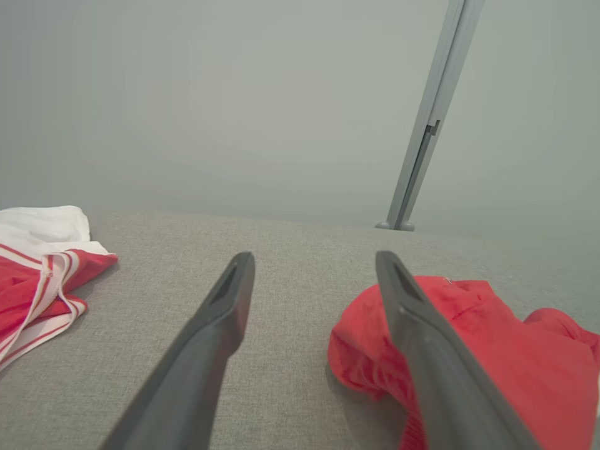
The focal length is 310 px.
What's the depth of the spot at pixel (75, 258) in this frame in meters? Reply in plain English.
The depth is 0.270 m.
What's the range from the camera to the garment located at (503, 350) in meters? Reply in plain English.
The camera is 0.160 m from the garment located at (503, 350).
